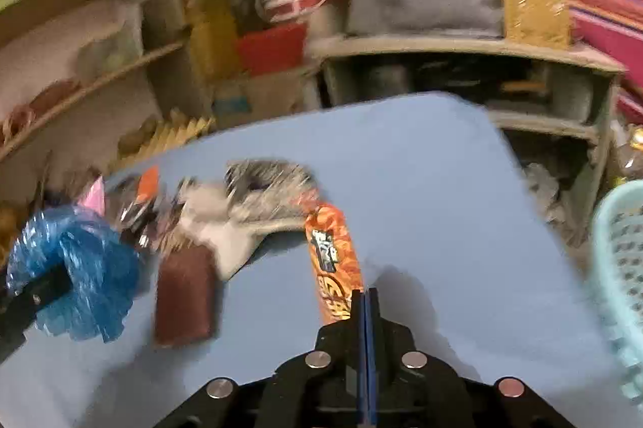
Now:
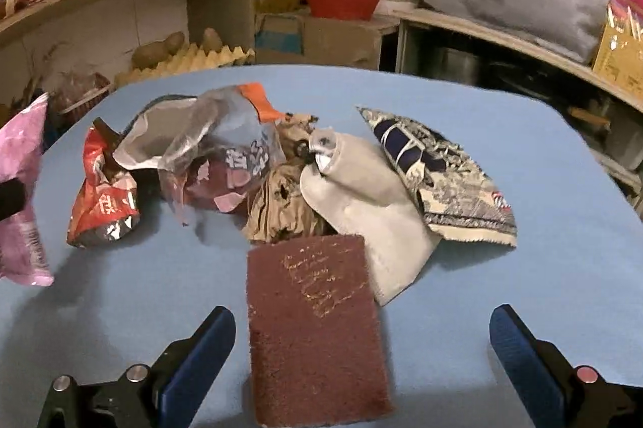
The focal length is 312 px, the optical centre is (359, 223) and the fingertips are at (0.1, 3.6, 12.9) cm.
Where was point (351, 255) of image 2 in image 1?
[196, 256]
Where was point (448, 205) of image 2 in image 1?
[253, 210]
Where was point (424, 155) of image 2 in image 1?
[253, 181]
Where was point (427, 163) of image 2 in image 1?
[259, 185]
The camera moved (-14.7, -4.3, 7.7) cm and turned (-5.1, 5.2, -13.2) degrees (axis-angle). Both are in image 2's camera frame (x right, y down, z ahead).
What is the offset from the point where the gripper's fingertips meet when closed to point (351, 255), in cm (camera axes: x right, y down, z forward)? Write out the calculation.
In image 1: (196, 256)
Lens distortion: too large to triangulate
Depth by eye ≈ 14.1 cm
Right of the camera = (x - centre x) × depth / focal length = (351 - 359) × 14.1 / 312 = -0.4 cm
Down from the camera = (y - centre y) × depth / focal length = (255 - 223) × 14.1 / 312 = 1.4 cm
Offset = (right, down, depth) - fingertips = (-0.4, 1.4, 14.1) - (0.1, 3.6, 12.9) = (-0.5, -2.2, 1.2) cm
Between the fingers? no
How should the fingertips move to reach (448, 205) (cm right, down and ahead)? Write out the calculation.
In image 1: (253, 210)
Lens distortion: small
Corrected for the turn = (253, 210) rotated by (5.1, -5.2, 13.2) degrees = (229, 153)
Parallax in x = 229 - 448 = -219 px
Pixels from centre = 229 - 359 = -130 px
Depth = (focal length × move right - pixels from centre × move ahead) / parallax = (312 × (-14.7) - (-130) × 7.7) / (-219) = (-4586.4 - (-1001)) / (-219) = -3585.4 / (-219) = 16.4 cm
Right of the camera ≈ 4.9 cm
Down from the camera ≈ -1.0 cm
Offset = (right, down, depth) - fingertips = (4.9, -1.0, 16.4) - (0.1, 3.6, 12.9) = (4.8, -4.6, 3.5) cm
Between the fingers? no
